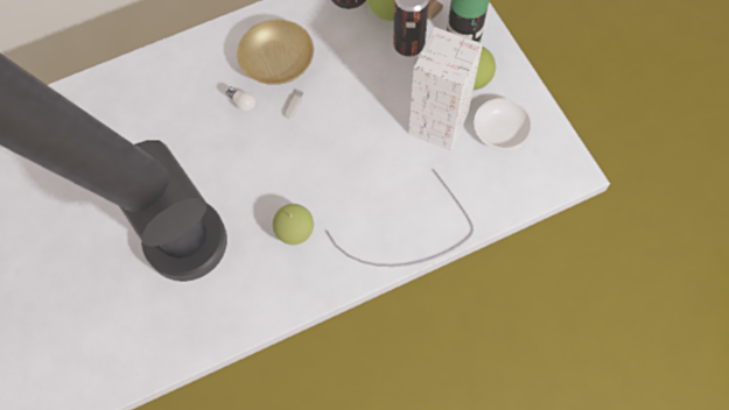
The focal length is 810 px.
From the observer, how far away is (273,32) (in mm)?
1321

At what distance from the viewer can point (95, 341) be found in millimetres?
1144

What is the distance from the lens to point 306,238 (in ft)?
3.82

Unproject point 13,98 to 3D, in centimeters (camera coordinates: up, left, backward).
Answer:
(9.2, 30.1, -68.2)

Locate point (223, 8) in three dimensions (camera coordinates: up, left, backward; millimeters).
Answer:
(424, 304, -1717)

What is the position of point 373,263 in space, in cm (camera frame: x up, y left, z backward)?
(-8.5, -1.4, -117.7)

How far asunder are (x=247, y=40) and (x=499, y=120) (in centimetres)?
42.8

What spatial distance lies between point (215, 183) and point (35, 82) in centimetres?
52.6

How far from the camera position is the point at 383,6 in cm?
128.7

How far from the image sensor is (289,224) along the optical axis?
114.8cm

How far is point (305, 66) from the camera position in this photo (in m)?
1.29

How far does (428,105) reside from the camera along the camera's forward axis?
1.15m

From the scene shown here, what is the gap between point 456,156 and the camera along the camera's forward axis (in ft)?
4.08

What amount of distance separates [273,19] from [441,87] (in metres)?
0.36

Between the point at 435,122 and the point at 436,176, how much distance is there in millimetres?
89

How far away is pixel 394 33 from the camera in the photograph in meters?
1.28
